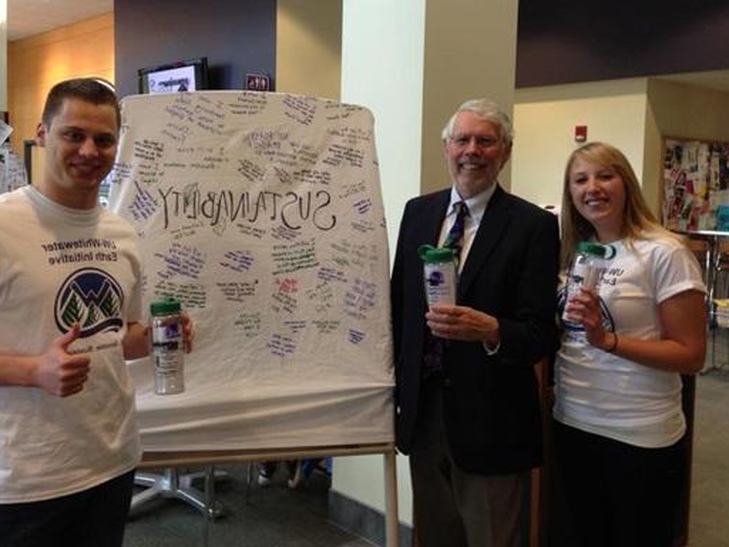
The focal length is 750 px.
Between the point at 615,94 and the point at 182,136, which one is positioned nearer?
the point at 182,136

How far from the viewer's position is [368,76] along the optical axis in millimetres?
2953

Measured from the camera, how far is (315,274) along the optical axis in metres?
2.03

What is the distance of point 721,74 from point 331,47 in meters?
3.95

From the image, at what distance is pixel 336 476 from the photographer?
3.18m

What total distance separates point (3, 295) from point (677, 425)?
159 centimetres

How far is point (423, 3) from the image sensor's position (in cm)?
273

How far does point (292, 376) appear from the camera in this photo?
1.97 metres

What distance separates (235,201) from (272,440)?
0.63m

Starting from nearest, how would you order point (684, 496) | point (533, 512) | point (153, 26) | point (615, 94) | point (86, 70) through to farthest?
point (533, 512) < point (684, 496) < point (153, 26) < point (615, 94) < point (86, 70)

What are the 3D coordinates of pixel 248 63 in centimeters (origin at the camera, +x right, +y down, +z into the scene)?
(-84, -151, 540)

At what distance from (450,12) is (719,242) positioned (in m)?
6.07

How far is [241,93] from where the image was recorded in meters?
2.00

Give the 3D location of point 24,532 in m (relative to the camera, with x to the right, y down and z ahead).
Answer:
(-0.64, 0.48, 1.39)

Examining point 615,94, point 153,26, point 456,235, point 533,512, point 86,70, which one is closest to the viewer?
point 456,235

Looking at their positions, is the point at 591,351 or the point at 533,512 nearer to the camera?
the point at 591,351

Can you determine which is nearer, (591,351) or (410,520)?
(591,351)

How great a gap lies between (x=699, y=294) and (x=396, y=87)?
1.42 meters

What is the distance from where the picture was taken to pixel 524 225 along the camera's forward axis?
1816 millimetres

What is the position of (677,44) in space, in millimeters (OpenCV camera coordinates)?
(2819, -2063, 6868)

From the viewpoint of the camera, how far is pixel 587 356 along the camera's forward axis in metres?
1.93

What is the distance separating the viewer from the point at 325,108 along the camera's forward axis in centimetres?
211

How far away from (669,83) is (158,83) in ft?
16.3
